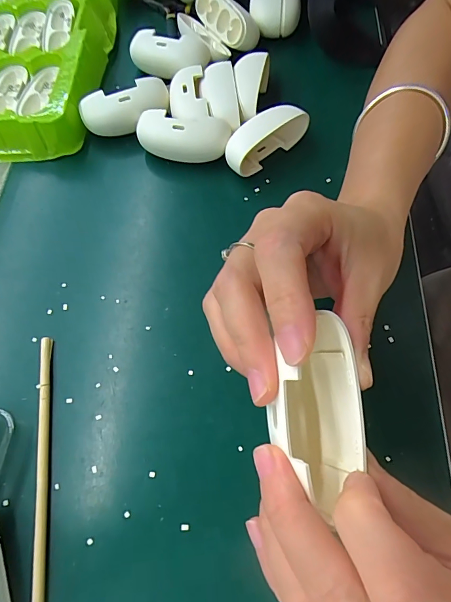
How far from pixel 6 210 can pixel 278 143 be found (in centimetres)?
21.1

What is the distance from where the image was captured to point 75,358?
22.3cm

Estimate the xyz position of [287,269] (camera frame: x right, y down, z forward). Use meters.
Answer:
(0.020, -0.010, 0.119)

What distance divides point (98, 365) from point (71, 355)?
19mm

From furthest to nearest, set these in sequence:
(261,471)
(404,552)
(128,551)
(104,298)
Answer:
1. (104,298)
2. (128,551)
3. (261,471)
4. (404,552)

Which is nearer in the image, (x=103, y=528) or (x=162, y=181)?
(x=103, y=528)

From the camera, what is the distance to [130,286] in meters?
0.242

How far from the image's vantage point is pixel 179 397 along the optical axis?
0.213 metres

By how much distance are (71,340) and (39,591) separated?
0.126 meters

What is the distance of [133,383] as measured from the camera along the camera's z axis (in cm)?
21.7

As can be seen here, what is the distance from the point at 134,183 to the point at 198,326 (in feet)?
0.409

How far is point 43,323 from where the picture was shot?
232mm

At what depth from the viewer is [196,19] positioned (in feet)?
1.076

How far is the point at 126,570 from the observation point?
0.593 feet

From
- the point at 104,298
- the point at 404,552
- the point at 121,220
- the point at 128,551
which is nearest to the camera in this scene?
the point at 404,552

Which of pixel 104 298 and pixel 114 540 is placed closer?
pixel 114 540

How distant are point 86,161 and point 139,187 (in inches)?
2.11

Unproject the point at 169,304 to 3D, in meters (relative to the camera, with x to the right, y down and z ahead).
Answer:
(-0.036, 0.002, 0.235)

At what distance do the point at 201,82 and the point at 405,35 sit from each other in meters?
0.151

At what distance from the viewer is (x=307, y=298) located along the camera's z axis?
116 millimetres

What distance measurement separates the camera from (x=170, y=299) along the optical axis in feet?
0.777

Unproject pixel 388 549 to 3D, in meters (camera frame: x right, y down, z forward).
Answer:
(0.041, 0.062, 0.092)

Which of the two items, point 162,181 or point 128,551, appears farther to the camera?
point 162,181
